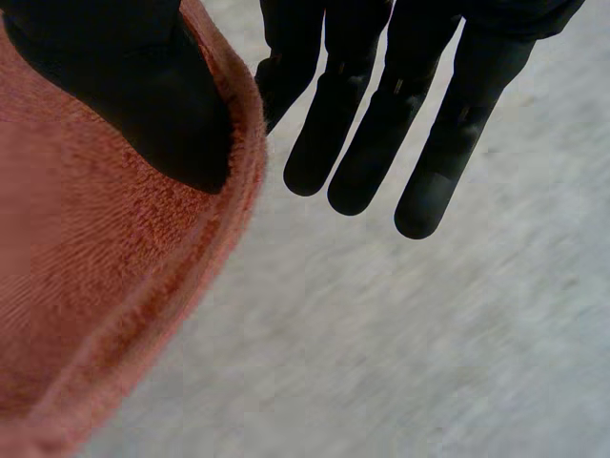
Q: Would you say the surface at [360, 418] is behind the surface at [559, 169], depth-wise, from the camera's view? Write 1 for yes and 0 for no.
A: 0
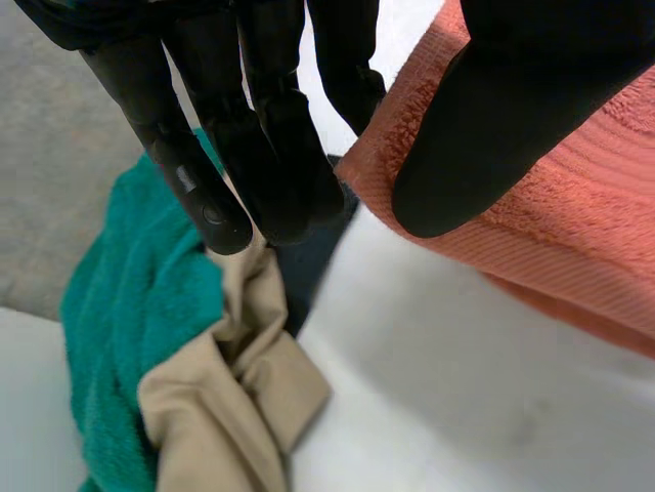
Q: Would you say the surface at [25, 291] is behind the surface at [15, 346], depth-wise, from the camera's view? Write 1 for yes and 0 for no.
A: 1
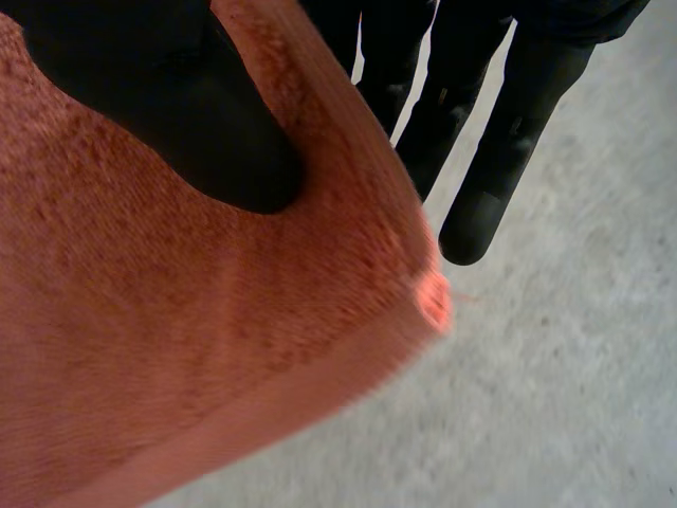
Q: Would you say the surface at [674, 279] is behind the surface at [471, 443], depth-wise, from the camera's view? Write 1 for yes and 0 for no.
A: 1
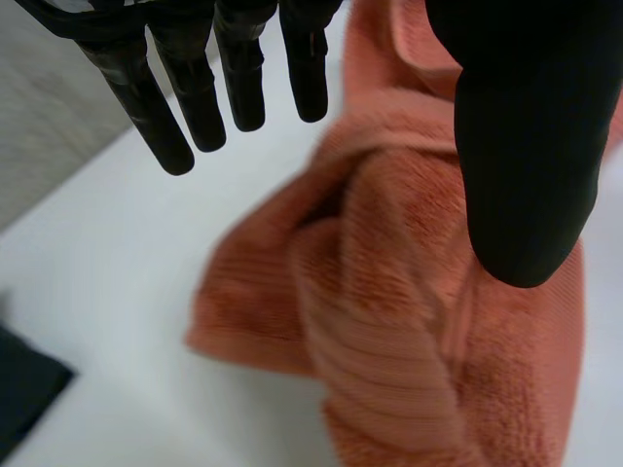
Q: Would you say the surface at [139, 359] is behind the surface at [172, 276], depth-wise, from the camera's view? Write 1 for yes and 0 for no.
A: 0
